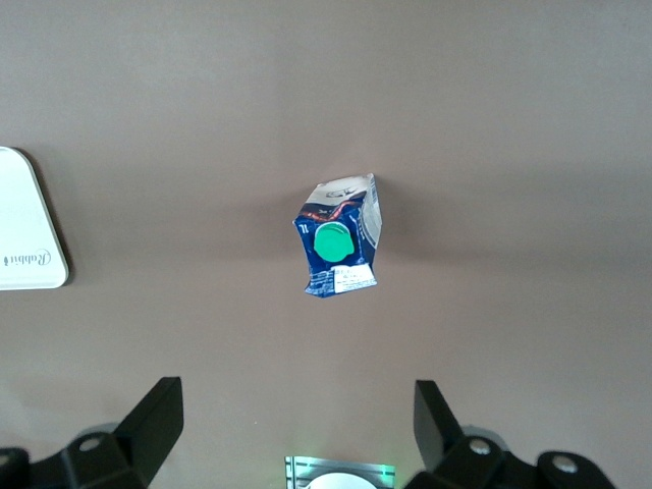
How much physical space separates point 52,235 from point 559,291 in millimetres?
744

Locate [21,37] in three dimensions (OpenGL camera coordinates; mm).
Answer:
(-393, 268, -502)

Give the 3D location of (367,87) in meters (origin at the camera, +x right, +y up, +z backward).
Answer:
(0.046, 0.191, -0.472)

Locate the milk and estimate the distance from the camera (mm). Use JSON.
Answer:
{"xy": [340, 248], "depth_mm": 366}

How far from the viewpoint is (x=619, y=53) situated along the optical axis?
16.85 inches

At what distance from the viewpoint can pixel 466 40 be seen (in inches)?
17.40

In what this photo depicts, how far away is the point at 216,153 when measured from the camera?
1.719 ft

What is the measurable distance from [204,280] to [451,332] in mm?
376

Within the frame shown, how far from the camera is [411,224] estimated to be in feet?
1.72

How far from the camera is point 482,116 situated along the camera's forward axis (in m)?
0.47

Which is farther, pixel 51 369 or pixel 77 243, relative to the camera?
pixel 51 369

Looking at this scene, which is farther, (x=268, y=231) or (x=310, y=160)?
(x=268, y=231)

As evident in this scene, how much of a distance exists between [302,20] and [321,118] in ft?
0.37

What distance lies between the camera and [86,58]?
0.50 meters

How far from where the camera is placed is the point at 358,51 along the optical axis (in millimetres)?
460

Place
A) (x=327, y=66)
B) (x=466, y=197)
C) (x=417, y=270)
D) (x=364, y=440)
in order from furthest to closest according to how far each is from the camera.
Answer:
(x=364, y=440) → (x=417, y=270) → (x=466, y=197) → (x=327, y=66)

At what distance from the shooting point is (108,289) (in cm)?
62.4

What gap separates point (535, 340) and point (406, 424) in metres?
0.24
